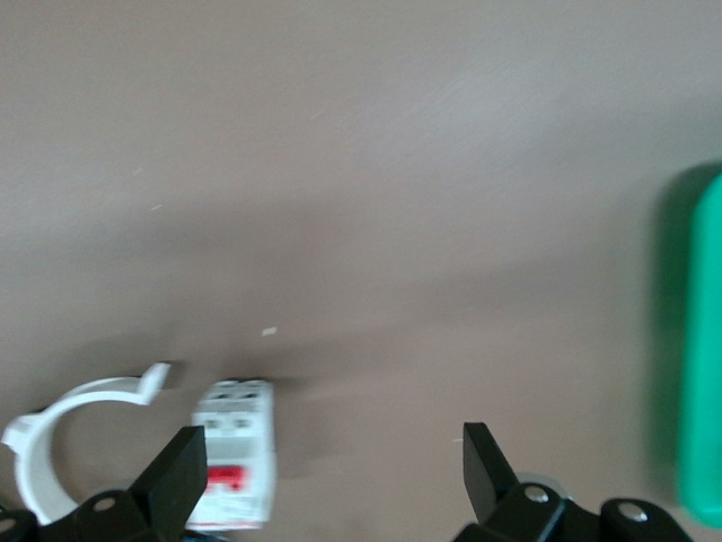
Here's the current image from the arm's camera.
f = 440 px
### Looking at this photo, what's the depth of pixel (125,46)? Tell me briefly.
Approximately 244 mm.

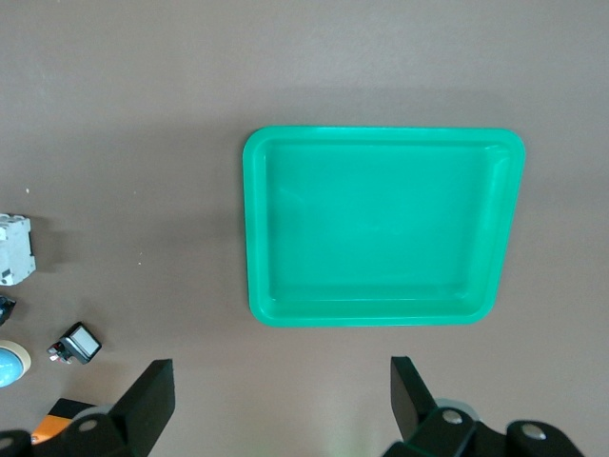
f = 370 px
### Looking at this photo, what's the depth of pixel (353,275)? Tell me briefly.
Approximately 509 mm.

